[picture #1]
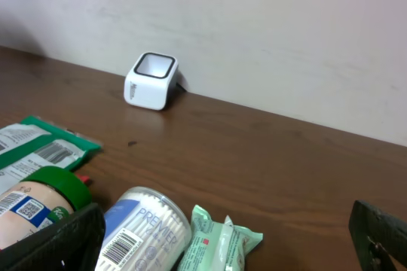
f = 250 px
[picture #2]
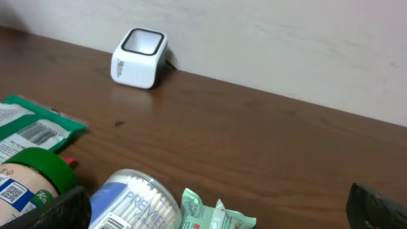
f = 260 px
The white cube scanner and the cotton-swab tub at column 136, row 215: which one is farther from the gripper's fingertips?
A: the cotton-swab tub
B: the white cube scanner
B
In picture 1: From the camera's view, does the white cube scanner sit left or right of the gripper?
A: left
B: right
A
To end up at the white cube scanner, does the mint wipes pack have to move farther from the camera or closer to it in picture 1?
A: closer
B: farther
B
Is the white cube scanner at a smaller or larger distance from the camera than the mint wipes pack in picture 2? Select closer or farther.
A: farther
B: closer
A
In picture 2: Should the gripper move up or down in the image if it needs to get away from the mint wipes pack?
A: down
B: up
B
